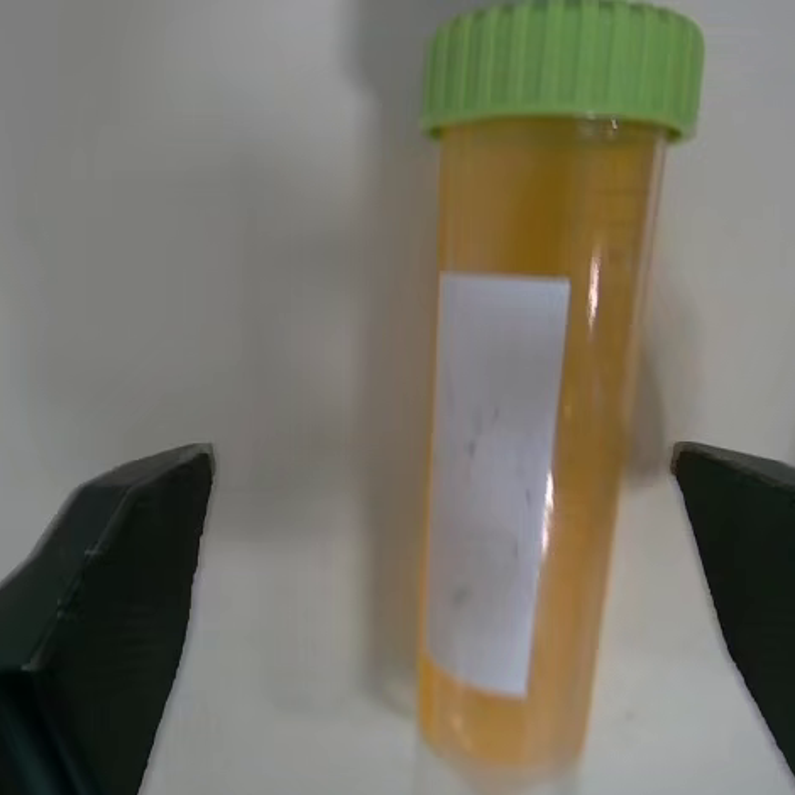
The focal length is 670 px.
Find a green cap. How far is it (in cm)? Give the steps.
Position in the image: (535, 58)
Edge pixels: (429, 66), (701, 70)
Size in pixels = √((701 - 429)² + (70 - 66)²) = 272 px
Physical size ≈ 3.3 cm
Distance from the camera = focal length · physical size / size in pixels = 670 · 3.3 / 272 = 8.1 cm
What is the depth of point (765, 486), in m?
0.077
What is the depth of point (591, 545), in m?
0.094
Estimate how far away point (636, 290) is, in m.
0.087
